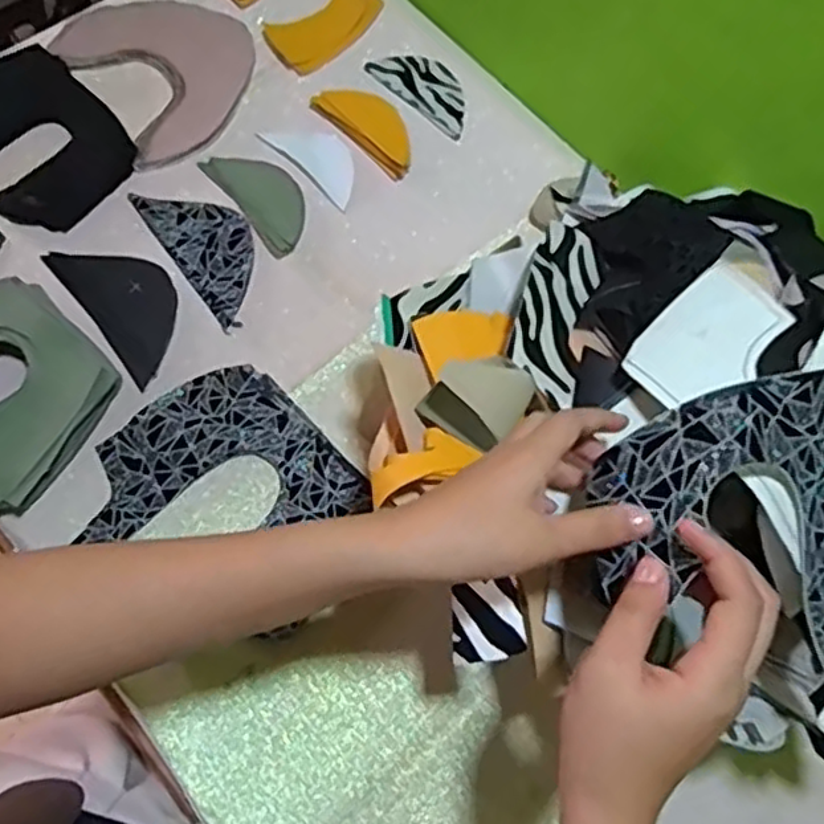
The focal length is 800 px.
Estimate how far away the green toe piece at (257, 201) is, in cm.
70.6
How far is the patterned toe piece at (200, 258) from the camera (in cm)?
68.4
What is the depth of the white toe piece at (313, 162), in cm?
73.1
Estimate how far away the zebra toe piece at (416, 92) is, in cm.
76.8
